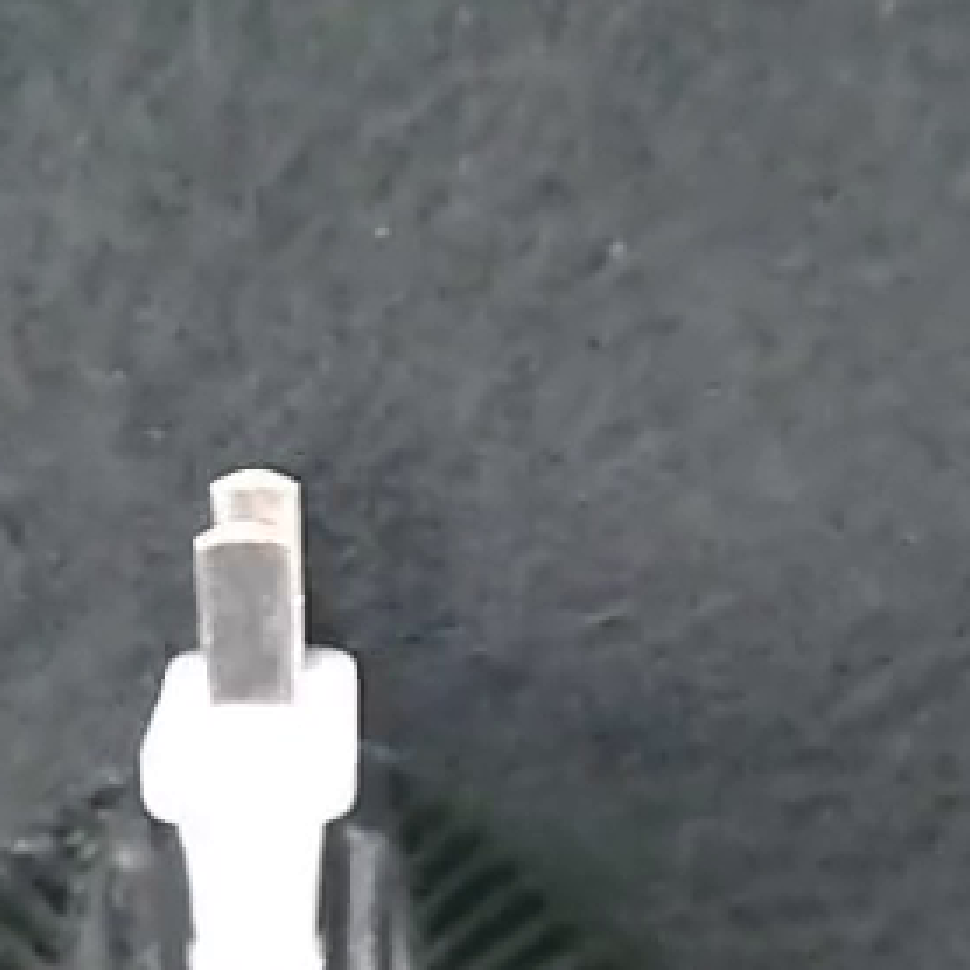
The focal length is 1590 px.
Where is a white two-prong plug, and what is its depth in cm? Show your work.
Location: (250, 737)
Endpoints: (143, 796), (322, 831)
Size in the image = √((322 - 143)² + (831 - 796)²) = 182 px
Real size ≈ 1.3 cm
Depth = focal length × real size / size in the image = 1590 × 1.3 / 182 = 11.4 cm
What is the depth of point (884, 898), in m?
0.130
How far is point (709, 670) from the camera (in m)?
0.122
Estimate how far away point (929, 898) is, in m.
0.130
